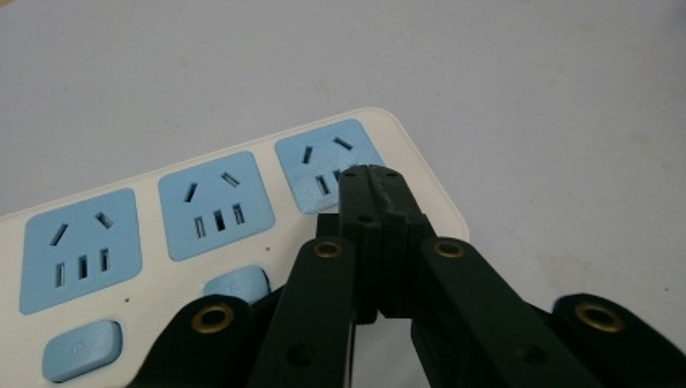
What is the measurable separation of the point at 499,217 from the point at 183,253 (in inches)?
4.69

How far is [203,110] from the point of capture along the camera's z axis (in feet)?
0.590

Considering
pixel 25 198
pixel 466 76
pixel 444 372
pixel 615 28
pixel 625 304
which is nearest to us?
pixel 444 372

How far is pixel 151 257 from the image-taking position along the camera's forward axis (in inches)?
4.24

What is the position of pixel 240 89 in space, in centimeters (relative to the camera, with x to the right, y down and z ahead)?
(-5.5, -5.6, 18.7)

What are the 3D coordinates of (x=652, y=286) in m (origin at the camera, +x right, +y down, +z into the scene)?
(0.114, 0.034, 0.128)

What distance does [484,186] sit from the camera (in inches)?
5.98

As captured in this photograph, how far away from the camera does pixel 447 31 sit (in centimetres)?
21.1

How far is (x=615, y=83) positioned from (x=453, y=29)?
92 mm

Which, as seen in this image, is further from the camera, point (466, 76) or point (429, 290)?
point (466, 76)

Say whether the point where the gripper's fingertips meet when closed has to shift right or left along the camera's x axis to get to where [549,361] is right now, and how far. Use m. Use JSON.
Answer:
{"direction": "right", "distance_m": 0.020}

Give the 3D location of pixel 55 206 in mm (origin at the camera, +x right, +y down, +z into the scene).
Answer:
(-97, 4, 118)

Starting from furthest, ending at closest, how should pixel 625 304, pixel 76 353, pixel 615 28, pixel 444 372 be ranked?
pixel 615 28, pixel 625 304, pixel 76 353, pixel 444 372

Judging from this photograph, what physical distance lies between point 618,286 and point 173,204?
0.161 meters

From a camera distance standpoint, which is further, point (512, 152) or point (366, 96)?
point (366, 96)

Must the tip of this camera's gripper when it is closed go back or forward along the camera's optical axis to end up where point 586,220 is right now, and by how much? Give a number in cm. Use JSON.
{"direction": "forward", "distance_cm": 2.9}

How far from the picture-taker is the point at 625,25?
0.213 m

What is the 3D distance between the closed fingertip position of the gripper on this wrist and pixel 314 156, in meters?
0.033

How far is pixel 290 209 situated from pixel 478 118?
11.0cm

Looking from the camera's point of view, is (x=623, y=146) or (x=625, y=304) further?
(x=623, y=146)

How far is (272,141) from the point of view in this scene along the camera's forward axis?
0.433 feet

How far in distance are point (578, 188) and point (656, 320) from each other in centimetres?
5.6

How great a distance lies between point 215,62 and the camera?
19.9 centimetres

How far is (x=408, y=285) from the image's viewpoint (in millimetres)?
81

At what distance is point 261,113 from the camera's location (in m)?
0.178

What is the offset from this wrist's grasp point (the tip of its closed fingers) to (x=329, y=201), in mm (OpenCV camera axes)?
(-14, -5, 2)

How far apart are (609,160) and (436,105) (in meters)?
0.082
